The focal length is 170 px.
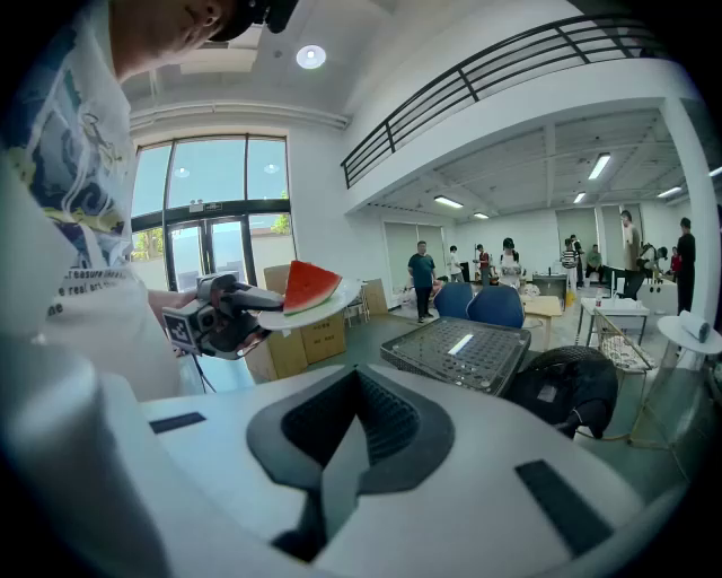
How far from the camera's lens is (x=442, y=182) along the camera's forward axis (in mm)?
2753

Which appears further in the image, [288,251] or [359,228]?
[359,228]

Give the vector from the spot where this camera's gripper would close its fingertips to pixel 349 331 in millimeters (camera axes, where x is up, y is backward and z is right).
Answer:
(-873, -3000, -193)

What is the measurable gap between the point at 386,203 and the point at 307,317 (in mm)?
4655

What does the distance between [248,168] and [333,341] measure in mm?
3926

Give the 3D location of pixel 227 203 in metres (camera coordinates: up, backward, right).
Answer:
(1.563, -2.731, -2.655)

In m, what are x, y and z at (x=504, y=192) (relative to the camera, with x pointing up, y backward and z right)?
(2.239, -3.210, 3.634)

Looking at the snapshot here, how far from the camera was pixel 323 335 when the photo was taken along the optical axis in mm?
2081

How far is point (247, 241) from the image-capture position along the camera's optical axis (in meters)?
3.02

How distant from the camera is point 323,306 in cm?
21.9

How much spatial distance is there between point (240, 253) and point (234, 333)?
11.906ft

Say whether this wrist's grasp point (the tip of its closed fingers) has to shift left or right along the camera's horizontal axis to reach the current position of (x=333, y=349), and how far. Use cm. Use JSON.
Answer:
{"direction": "left", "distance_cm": 34.6}

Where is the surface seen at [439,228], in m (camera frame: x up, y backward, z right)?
(2.017, -5.970, 3.015)

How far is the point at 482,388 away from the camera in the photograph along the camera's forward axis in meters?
0.44

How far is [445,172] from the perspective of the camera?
2.59 meters

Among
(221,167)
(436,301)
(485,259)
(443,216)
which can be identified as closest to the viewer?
(436,301)

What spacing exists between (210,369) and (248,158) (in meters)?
4.16

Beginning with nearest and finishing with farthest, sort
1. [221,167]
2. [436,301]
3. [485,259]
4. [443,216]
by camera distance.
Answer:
[436,301] < [221,167] < [485,259] < [443,216]

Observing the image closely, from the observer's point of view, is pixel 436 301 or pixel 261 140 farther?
pixel 261 140

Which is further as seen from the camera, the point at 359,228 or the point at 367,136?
the point at 359,228

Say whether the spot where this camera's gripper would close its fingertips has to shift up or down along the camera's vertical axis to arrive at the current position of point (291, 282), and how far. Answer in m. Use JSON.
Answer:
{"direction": "up", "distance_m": 0.052}

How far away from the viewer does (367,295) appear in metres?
4.14

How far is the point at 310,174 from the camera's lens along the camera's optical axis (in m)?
3.45

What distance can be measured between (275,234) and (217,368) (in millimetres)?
2728

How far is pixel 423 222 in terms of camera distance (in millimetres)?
5406

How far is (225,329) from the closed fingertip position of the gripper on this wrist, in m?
0.22

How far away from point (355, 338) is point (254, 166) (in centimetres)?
415.4
